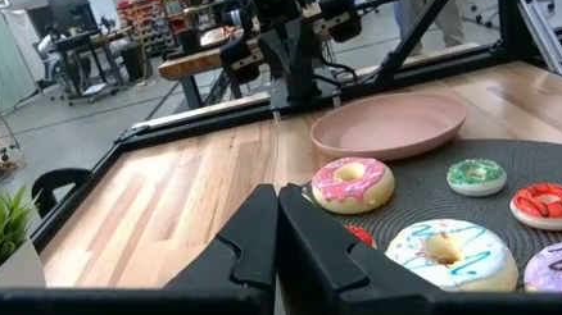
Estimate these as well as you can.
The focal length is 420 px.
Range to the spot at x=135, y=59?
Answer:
437.1 cm
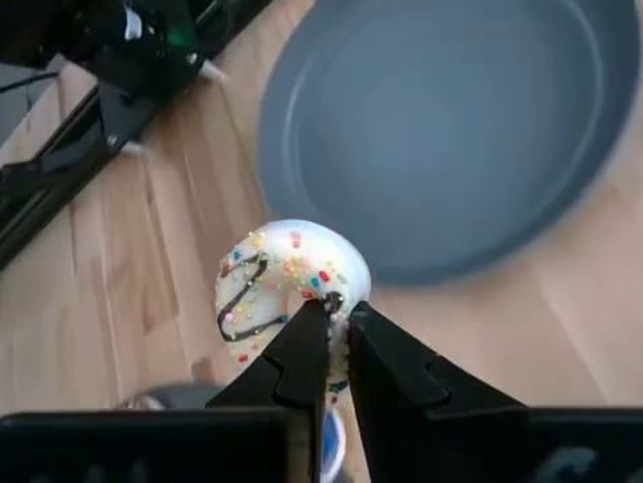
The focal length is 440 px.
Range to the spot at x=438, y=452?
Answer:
5.5 cm
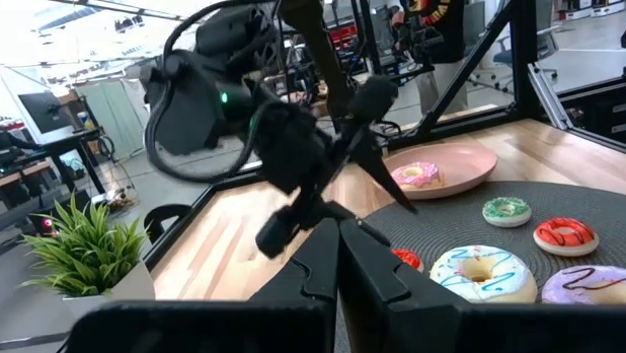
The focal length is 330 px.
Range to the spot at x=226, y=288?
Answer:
43.1 cm
